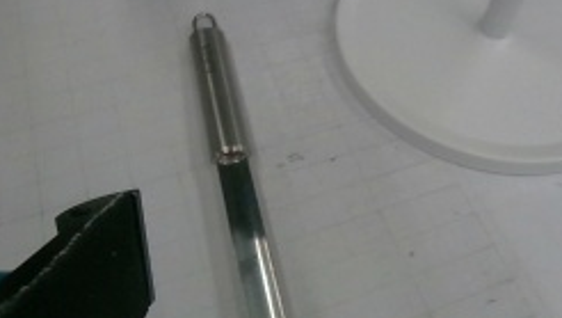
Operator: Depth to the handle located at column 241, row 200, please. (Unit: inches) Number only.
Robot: 9.9
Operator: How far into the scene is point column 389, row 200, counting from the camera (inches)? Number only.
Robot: 10.3
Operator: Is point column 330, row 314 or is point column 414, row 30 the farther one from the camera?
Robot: point column 414, row 30
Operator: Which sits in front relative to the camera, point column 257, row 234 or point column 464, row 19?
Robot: point column 257, row 234
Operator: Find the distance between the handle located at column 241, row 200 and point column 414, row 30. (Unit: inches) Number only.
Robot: 6.3
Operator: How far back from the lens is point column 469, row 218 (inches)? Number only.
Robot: 10.0
